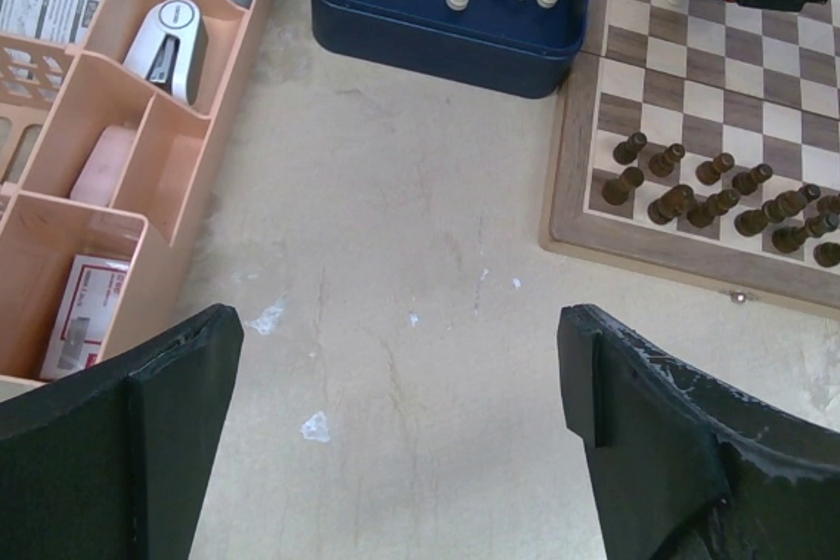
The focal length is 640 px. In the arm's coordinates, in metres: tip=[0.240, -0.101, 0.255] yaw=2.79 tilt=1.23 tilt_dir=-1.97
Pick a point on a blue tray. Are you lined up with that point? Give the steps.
Blue tray: at (502, 46)
Going straight down, the gripper lands at: (363, 413)
Offset right in the picture ≈ 0.076 m
Offset up in the picture ≈ 0.224 m
Picture right, in the arm's axes = (cos(yaw), sin(yaw)) = (cos(2.79), sin(2.79)) = (-0.939, 0.344)
Picture up, in the arm's axes = (-sin(yaw), cos(yaw)) = (-0.344, -0.939)
Move = offset right * picture right + offset up * picture up = 0.076 * (-0.939, 0.344) + 0.224 * (-0.344, -0.939) = (-0.148, -0.184) m
New position = tip + move = (0.240, -0.101) + (-0.148, -0.184) = (0.092, -0.285) m
Length of the move = sqrt((-0.148)^2 + (-0.184)^2) = 0.236 m
Lined up (within 0.02 m)? 0.236 >= 0.02, so no
